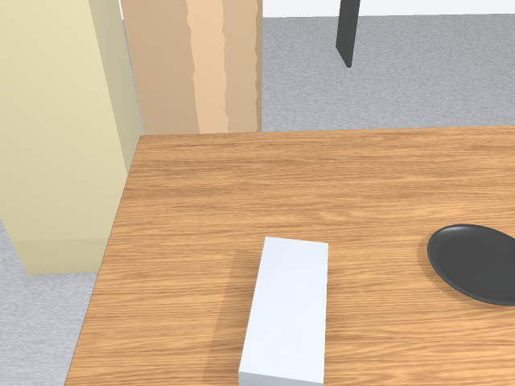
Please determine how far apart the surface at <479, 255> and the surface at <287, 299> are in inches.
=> about 12.3 in
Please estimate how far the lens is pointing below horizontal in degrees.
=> about 38°
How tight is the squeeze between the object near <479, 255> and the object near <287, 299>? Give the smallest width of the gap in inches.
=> about 5.8 in
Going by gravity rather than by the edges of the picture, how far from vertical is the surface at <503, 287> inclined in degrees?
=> about 90°
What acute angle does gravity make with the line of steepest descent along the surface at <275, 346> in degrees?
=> about 90°
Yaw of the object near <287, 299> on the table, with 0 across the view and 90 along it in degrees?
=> about 81°
